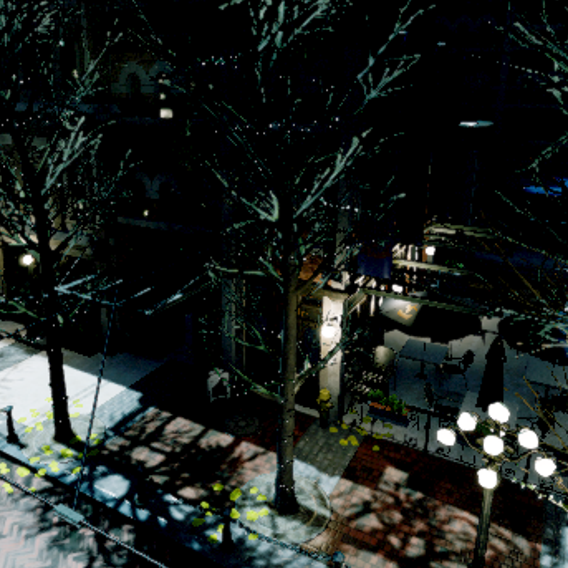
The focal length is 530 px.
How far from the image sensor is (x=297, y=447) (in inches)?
494

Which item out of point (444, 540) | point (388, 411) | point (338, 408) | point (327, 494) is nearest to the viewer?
point (444, 540)

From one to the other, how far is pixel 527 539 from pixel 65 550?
8.36 m

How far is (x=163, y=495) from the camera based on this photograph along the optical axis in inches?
432

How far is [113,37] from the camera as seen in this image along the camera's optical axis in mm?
13062

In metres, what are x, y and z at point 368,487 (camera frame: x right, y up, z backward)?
(1.68, -4.11, -11.52)

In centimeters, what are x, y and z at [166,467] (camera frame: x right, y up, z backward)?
(-258, -390, -1177)

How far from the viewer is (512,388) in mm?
15327

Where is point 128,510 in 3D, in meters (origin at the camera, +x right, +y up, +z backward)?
(-3.03, -4.31, -10.55)

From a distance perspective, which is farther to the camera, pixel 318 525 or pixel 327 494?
pixel 327 494

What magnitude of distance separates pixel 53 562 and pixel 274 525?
3.93 metres

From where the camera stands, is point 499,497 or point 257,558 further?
point 499,497

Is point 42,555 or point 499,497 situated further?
point 499,497

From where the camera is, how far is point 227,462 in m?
12.0

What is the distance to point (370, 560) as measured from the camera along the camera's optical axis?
9.87 m

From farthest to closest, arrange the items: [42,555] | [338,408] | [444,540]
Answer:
1. [338,408]
2. [444,540]
3. [42,555]

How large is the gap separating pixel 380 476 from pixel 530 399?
5446 millimetres

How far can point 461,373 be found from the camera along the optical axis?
15.2m

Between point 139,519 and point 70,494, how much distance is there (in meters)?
1.79

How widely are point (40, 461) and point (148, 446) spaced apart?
7.57 feet

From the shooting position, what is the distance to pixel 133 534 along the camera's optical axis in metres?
10.3

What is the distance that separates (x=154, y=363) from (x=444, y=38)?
1460cm

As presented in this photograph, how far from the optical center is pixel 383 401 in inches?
492
